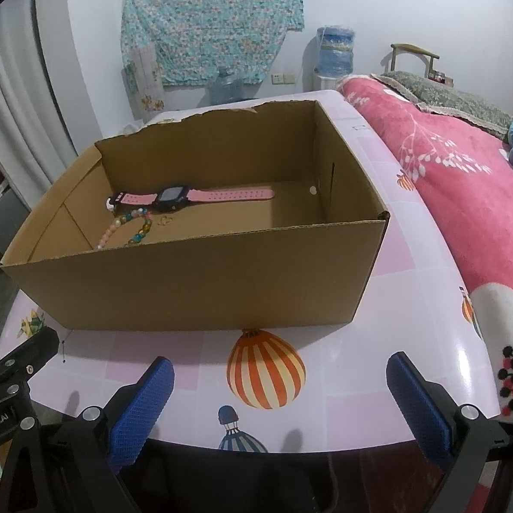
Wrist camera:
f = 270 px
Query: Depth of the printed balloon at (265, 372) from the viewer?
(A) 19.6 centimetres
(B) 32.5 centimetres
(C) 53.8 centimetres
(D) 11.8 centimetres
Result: (A)
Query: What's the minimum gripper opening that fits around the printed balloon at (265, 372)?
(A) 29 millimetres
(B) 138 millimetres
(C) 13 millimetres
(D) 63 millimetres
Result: (D)
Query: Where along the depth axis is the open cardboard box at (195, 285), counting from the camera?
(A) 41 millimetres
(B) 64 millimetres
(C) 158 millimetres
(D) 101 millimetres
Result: (C)
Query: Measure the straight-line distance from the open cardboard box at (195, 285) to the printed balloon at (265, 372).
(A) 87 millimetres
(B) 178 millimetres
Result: (A)
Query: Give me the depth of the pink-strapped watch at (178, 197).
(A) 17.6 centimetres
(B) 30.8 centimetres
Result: (B)
